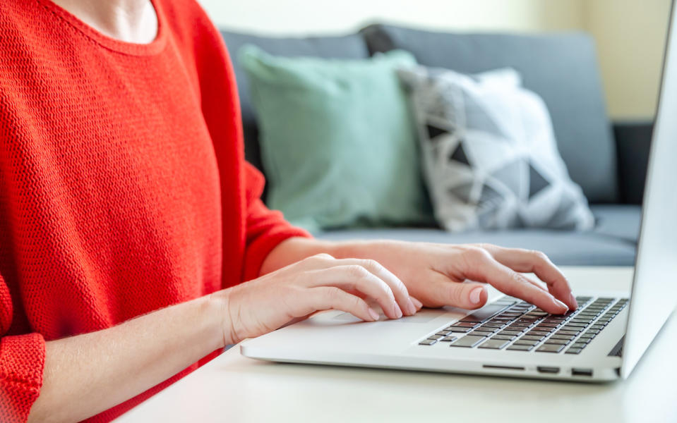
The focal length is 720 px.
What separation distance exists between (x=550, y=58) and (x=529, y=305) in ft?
6.20

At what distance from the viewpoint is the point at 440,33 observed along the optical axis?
89.8 inches

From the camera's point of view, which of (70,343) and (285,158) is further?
(285,158)

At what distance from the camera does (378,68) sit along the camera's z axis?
1922mm

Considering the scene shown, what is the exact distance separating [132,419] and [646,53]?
10.2 ft

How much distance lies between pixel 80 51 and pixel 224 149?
292 millimetres

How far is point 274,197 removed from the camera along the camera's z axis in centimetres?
179

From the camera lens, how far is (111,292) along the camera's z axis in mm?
776

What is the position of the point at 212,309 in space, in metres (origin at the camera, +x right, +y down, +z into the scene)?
(-0.11, 0.08, 0.63)

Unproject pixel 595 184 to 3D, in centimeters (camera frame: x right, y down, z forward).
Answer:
(84, -9, 236)

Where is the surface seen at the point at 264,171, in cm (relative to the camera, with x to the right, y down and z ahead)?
(-19, -10, 186)

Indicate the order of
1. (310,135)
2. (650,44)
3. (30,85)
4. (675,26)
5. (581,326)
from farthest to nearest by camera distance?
1. (650,44)
2. (310,135)
3. (30,85)
4. (581,326)
5. (675,26)

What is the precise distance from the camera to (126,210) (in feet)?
2.58

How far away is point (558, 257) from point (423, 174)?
512 mm

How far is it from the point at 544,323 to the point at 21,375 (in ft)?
1.34

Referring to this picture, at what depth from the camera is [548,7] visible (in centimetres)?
326

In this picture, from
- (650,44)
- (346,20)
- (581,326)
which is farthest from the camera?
(650,44)

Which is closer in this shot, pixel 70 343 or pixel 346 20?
pixel 70 343

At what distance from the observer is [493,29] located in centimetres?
307

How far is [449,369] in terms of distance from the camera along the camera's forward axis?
0.48 meters

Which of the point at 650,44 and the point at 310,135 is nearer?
the point at 310,135

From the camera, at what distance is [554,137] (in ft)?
7.47

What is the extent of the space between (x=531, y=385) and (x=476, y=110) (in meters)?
1.47
